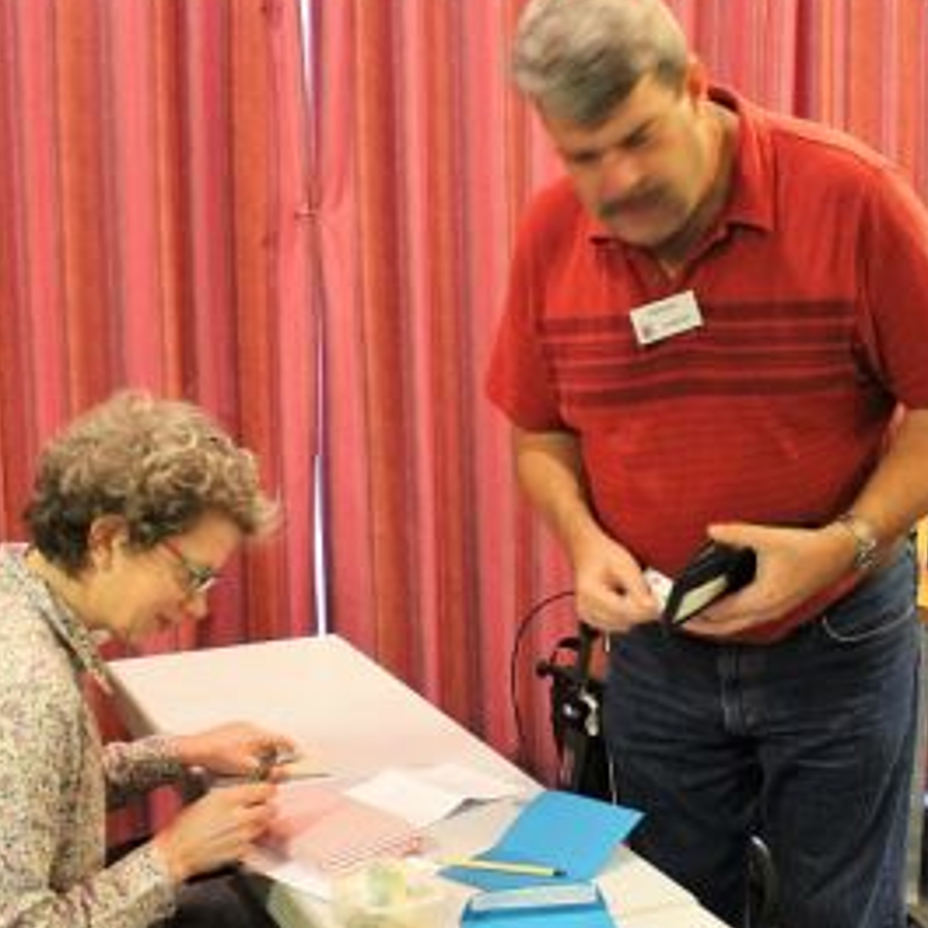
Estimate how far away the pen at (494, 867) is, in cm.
169.7
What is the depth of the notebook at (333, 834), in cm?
181.2
